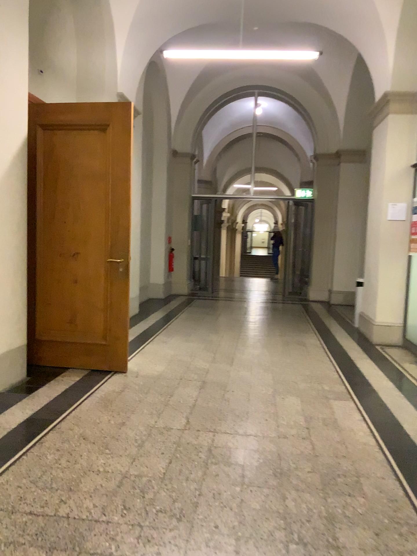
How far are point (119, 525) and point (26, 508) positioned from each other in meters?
0.43

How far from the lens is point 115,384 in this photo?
12.2ft

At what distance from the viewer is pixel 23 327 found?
12.7 feet

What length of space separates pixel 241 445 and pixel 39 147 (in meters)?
3.10

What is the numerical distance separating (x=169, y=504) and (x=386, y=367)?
2.98 metres

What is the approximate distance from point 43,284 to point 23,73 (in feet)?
5.80

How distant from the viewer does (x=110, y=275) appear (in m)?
4.12

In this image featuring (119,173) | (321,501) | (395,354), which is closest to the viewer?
(321,501)

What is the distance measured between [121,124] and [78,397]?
90.3 inches

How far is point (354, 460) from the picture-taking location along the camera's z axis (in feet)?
8.42

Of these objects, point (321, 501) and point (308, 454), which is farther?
point (308, 454)

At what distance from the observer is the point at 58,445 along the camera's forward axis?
8.60 feet

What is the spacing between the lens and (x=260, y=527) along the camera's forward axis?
1946 millimetres

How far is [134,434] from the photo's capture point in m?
2.80

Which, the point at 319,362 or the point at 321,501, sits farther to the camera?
the point at 319,362

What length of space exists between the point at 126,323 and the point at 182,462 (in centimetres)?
188

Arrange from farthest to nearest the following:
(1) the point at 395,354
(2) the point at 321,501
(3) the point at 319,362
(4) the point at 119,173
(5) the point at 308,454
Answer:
(1) the point at 395,354
(3) the point at 319,362
(4) the point at 119,173
(5) the point at 308,454
(2) the point at 321,501

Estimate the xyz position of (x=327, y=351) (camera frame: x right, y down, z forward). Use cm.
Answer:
(129, 86, 495)

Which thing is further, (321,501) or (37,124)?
(37,124)

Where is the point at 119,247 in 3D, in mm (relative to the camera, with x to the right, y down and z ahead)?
(-778, -215, 4070)

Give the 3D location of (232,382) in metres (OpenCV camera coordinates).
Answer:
(0.21, 0.93, 3.87)

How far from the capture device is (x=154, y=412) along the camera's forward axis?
124 inches

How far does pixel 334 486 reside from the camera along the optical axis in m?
2.29
